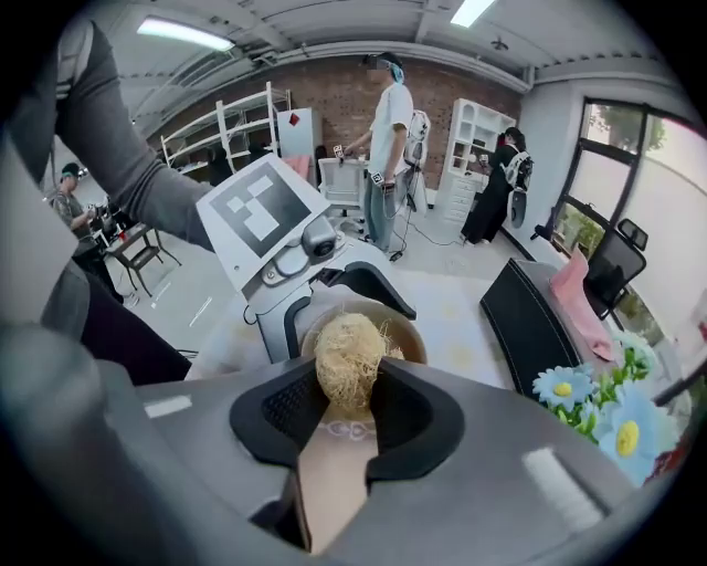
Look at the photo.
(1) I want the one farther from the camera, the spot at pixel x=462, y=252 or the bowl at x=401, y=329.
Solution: The spot at pixel x=462, y=252
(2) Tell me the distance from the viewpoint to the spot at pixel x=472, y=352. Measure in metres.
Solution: About 0.195 metres
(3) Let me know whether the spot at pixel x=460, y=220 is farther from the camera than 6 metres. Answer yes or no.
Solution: No
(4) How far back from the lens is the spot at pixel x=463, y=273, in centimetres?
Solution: About 156.2 centimetres
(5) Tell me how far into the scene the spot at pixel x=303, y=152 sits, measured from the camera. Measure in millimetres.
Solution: About 2055 millimetres
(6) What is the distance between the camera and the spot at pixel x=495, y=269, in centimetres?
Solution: About 162.5 centimetres
